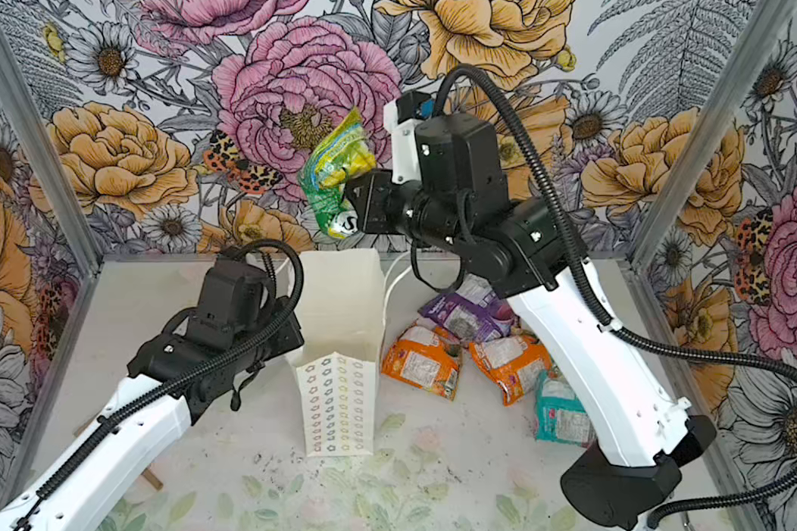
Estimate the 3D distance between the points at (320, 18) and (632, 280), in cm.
83.0
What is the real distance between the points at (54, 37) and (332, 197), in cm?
58.6
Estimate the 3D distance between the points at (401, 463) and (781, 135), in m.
0.776
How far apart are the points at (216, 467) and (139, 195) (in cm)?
57.0
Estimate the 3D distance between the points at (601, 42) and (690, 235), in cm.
42.3
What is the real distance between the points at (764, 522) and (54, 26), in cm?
137.3
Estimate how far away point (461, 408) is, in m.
1.007
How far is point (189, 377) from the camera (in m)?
0.529
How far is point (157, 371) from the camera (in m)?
0.534
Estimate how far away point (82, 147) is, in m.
1.068
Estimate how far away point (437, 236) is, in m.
0.548
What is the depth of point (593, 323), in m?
0.478
